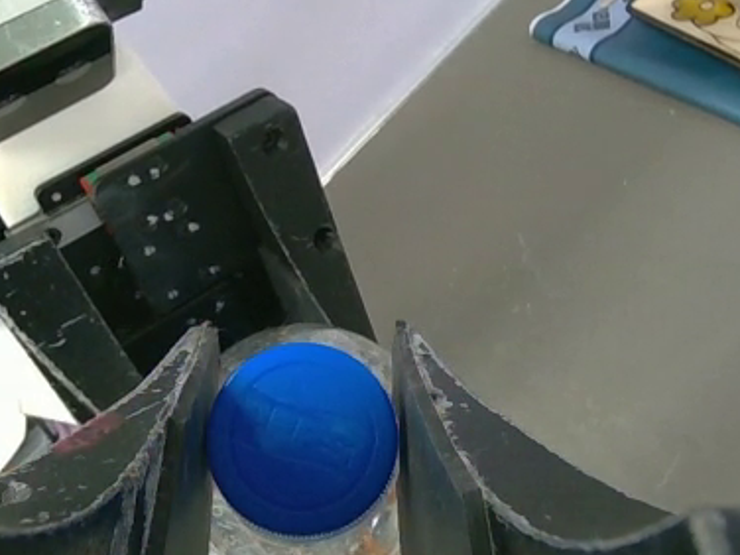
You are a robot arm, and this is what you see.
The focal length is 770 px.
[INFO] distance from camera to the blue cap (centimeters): 11.8
